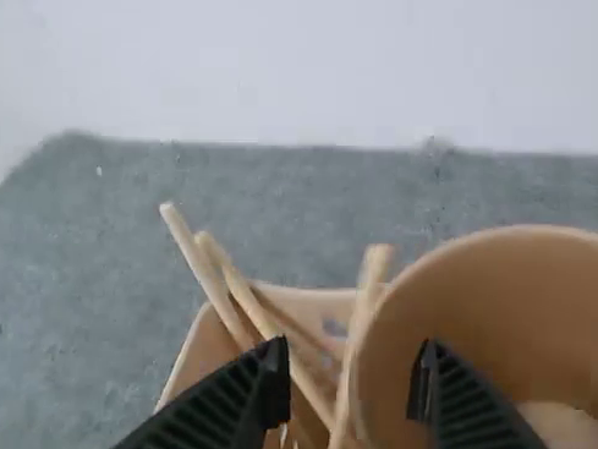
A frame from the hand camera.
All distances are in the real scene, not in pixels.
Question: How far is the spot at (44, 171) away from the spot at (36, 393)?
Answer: 0.291 meters.

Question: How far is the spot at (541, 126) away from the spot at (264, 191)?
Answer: 0.244 meters.

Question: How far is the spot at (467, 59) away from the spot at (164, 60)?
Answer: 0.283 meters.

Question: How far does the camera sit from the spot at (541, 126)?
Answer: 0.450 meters.

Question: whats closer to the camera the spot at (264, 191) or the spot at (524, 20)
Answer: The spot at (524, 20).

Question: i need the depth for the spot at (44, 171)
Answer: 0.643 meters.

